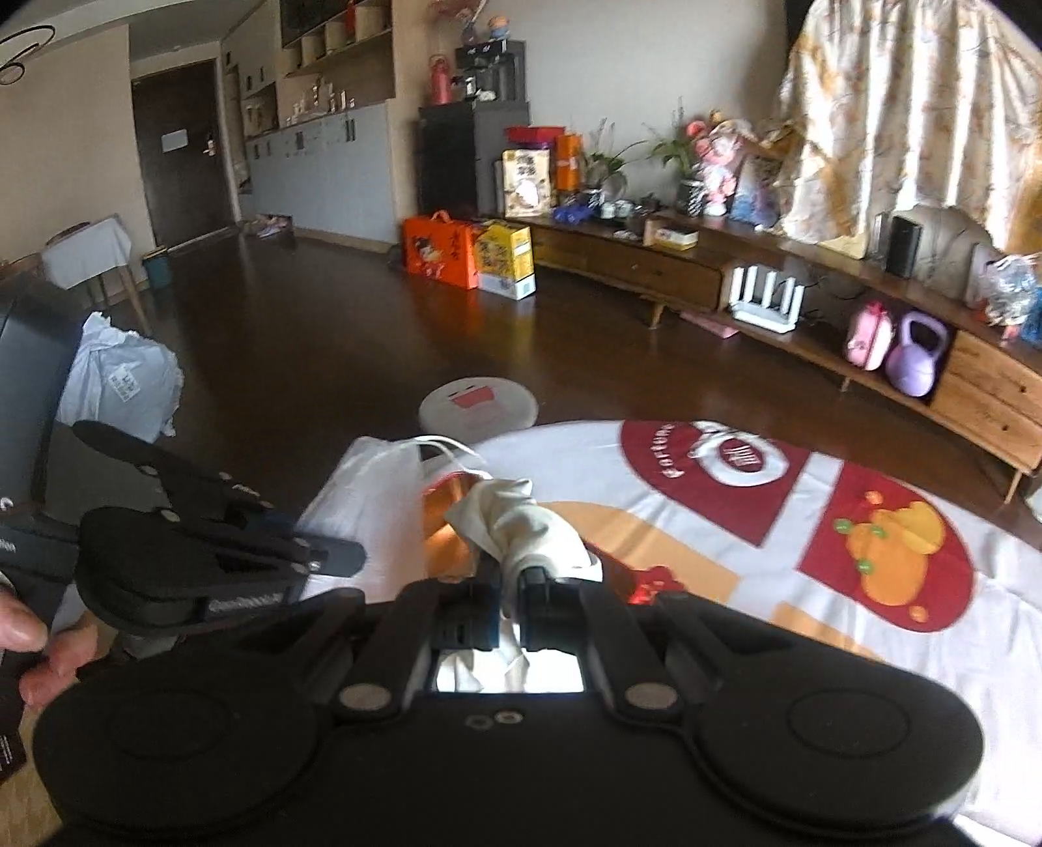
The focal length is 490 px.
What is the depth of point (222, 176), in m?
3.928
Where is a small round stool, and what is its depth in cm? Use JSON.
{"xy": [475, 410], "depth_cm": 112.3}
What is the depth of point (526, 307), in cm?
205.2
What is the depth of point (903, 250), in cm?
115.3
